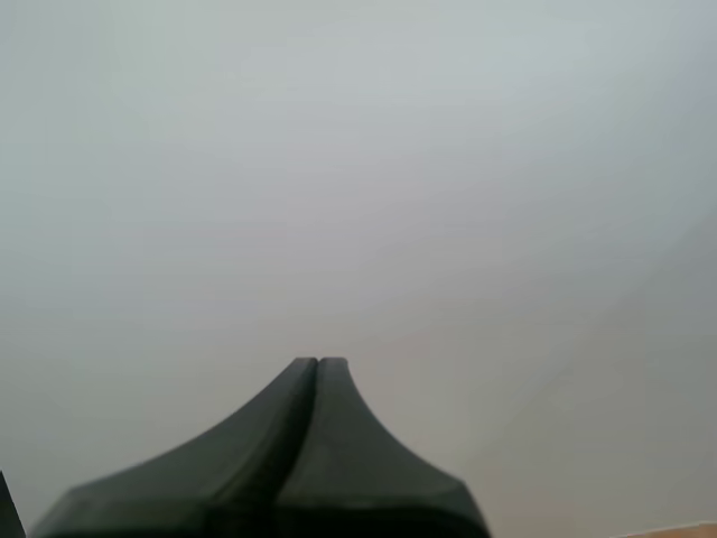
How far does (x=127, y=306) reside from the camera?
501 millimetres

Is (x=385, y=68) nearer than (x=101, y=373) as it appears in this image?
Yes

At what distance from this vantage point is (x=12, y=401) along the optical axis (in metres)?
0.521

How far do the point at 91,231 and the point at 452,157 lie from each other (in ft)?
1.351

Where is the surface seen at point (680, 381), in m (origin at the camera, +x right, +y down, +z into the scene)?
(0.371, 0.135, 0.509)

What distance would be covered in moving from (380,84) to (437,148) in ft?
0.300

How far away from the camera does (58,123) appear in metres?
0.472

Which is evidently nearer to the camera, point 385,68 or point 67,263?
point 385,68

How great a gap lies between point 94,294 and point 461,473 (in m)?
0.484

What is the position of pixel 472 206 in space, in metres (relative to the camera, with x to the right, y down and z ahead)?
(0.117, -0.067, 0.481)

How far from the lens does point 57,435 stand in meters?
0.528

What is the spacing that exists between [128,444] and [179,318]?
0.177m

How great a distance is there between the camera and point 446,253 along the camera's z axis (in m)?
0.489

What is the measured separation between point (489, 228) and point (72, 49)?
485 mm

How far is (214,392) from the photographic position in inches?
20.39

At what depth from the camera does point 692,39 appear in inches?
18.06

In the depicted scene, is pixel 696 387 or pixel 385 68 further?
pixel 696 387

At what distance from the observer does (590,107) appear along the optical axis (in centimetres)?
46.6

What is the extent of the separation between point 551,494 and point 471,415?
0.487 feet

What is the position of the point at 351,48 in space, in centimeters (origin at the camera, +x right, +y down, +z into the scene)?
(-1.6, -23.5, 46.5)

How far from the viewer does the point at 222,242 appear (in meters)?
0.489
